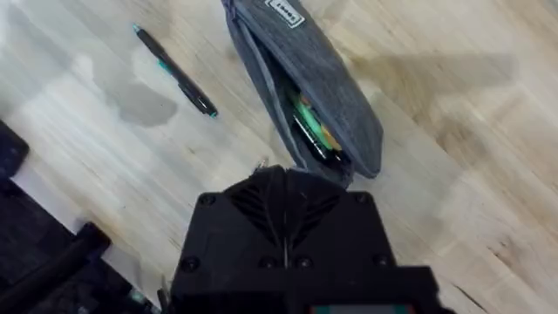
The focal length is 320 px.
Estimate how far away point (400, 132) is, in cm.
35.3
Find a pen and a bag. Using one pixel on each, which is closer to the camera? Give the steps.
Pen: at (190, 90), depth: about 37.8 cm
Bag: at (291, 59), depth: about 25.9 cm
Depths: 25.9 < 37.8
Answer: bag
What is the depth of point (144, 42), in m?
0.373
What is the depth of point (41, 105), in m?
0.431
